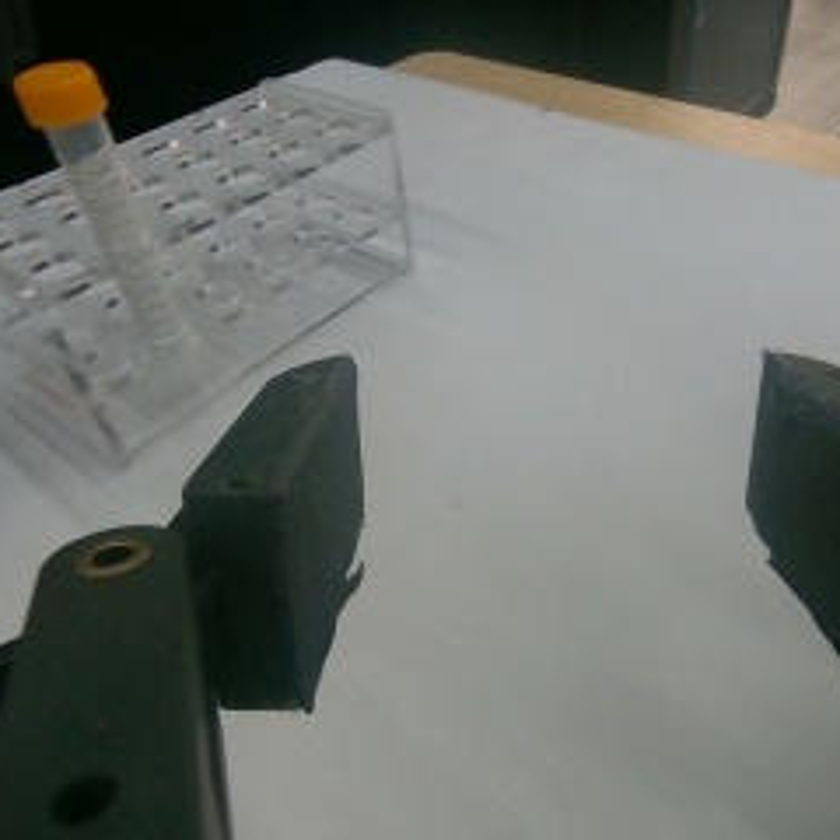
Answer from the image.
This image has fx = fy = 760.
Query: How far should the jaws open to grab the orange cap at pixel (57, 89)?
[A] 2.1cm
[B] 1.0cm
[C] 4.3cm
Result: [A]
